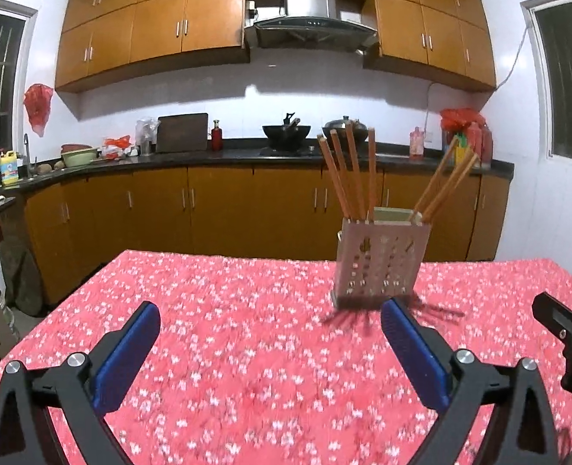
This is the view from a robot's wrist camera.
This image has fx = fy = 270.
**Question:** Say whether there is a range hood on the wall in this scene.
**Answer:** Yes, a range hood is mounted between the upper cabinets.

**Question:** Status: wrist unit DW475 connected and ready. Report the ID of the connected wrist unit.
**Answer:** DW475

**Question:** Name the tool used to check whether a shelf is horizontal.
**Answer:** A spirit level

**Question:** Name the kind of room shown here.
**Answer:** A kitchen

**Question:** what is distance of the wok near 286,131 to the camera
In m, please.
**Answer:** 1.52 m

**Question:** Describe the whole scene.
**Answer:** A perforated holder with several wooden sticks stands on a table covered in a pinkish-red floral cloth. Behind it is a kitchen with brown cabinets, a dark counter and a range hood. Dark gripper fingers with blue pads reach in from the lower edges.

